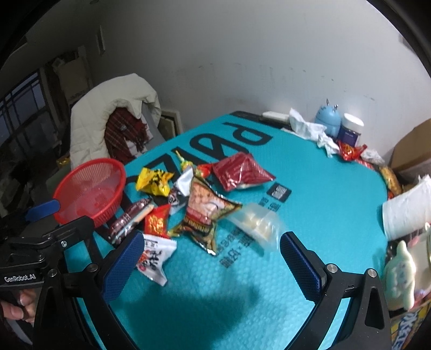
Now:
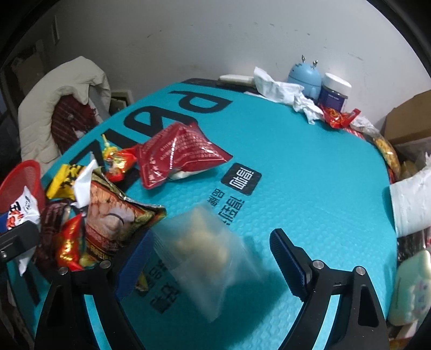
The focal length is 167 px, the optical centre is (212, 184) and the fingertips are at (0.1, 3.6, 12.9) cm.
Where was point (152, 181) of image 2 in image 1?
[229, 188]
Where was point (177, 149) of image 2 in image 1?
[244, 170]
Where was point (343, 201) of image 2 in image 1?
[345, 213]
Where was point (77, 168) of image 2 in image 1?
[161, 172]
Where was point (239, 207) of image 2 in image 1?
[277, 209]
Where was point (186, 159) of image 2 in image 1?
[248, 176]
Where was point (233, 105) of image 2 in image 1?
[273, 140]
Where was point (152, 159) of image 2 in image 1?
[228, 174]
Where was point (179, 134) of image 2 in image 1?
[245, 161]
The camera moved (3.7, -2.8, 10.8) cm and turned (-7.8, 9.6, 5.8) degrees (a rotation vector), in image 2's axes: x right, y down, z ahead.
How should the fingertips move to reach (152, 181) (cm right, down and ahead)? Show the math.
Same point in image 1: (229, 188)
Lens distortion: small
Corrected for the turn = (229, 188) rotated by (7.8, -9.6, -5.8) degrees = (200, 165)
Disparity in x = 200 − 152 = 48 px
Pixels from centre = 200 − 212 = -12 px
Depth = (focal length × move right − pixels from centre × move ahead) / disparity = (167 × 3.7 − (-12) × 10.8) / 48 = (617.9 − (-129.6)) / 48 = 747.5 / 48 = 15.6 cm
Right of the camera ≈ -5.9 cm
Down from the camera ≈ -0.3 cm
From the fingertips = (right, down, depth) − fingertips = (-5.9, -0.3, 15.6) − (0.1, 3.6, 12.9) = (-6.0, -3.9, 2.7) cm
Between the fingers? no
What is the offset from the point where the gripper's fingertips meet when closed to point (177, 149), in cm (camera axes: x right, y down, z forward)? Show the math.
Same point in image 1: (244, 170)
Lens distortion: small
Corrected for the turn = (244, 170) rotated by (7.8, -9.6, -5.8) degrees = (213, 145)
Disparity in x = 213 − 177 = 36 px
Pixels from centre = 213 − 212 = 1 px
Depth = (focal length × move right − pixels from centre × move ahead) / disparity = (167 × 3.7 − 1 × 10.8) / 36 = (617.9 − 10.8) / 36 = 607.1 / 36 = 16.9 cm
Right of the camera ≈ -3.6 cm
Down from the camera ≈ -3.7 cm
From the fingertips = (right, down, depth) − fingertips = (-3.6, -3.7, 16.9) − (0.1, 3.6, 12.9) = (-3.7, -7.3, 4.0) cm
Between the fingers? no
